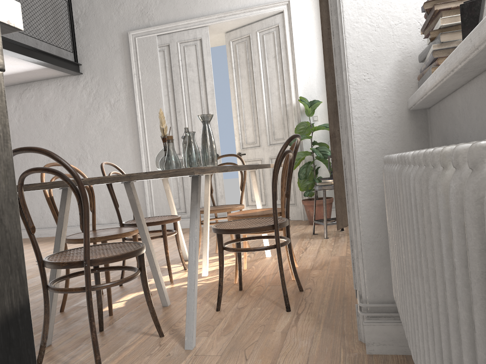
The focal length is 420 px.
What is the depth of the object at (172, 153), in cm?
245.7
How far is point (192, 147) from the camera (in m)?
2.721
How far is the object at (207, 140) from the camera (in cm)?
296.3
